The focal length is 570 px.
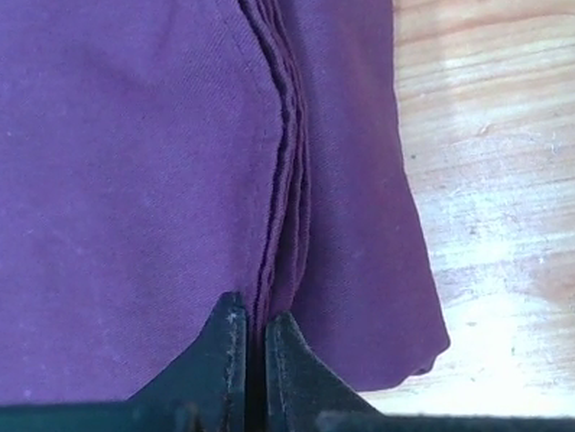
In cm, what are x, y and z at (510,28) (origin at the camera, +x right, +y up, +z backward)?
(7.4, 6.2, -19.3)

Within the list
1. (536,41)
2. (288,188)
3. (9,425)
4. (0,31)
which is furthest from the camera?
(536,41)

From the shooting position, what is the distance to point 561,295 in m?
0.201

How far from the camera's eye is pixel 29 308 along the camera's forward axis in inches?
6.78

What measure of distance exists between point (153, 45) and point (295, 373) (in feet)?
0.353

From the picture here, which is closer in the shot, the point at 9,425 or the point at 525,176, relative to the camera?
the point at 9,425

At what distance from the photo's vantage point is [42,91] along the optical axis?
0.553 feet

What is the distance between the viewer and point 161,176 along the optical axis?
0.542 feet

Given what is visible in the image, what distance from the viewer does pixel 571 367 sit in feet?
0.668

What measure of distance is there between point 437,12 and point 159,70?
0.096 m

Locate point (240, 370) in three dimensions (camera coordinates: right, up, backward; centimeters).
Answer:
(-0.8, -2.7, -9.6)

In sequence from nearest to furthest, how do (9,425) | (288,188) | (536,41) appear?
(9,425) < (288,188) < (536,41)

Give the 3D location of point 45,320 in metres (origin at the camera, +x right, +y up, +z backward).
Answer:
(-0.076, -0.033, -0.172)

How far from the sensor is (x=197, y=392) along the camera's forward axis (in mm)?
84

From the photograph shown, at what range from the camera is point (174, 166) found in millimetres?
164

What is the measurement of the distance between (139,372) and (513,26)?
0.165 metres

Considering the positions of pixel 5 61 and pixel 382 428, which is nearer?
pixel 382 428

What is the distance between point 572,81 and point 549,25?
2.0 cm

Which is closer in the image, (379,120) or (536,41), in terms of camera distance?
(379,120)

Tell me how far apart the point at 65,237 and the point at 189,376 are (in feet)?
0.321

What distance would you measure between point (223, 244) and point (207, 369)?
0.068m

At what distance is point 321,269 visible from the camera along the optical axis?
0.501 ft

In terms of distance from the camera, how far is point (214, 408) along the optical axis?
7.7 cm
